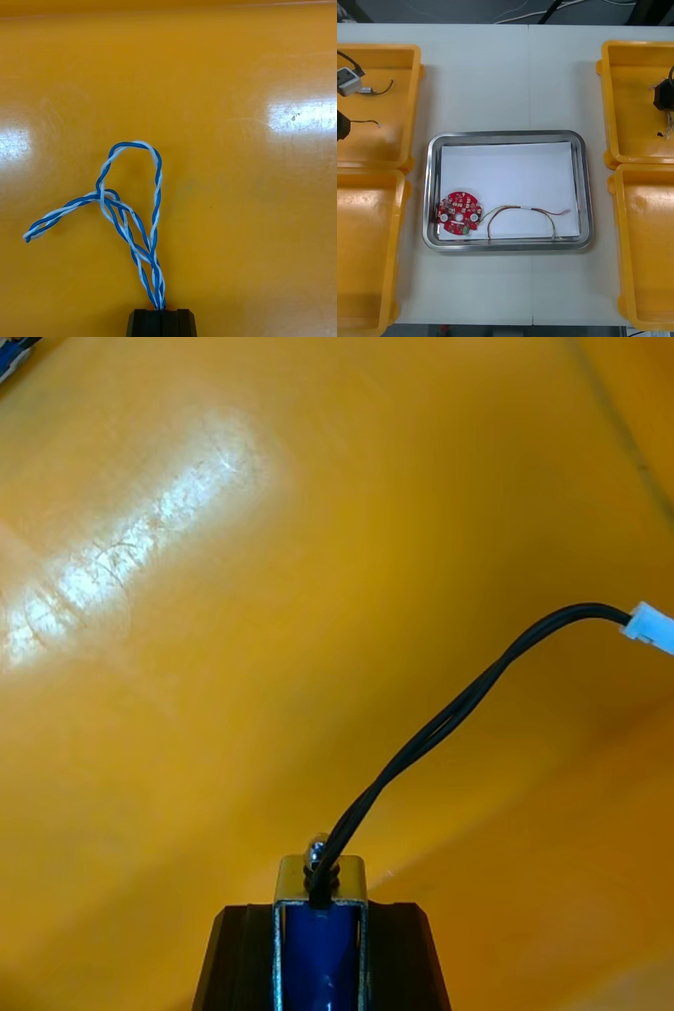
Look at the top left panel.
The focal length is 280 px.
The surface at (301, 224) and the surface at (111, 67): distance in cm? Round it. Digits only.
9
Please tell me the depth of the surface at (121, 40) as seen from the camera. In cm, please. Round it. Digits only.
10
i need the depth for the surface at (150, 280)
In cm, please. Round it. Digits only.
10
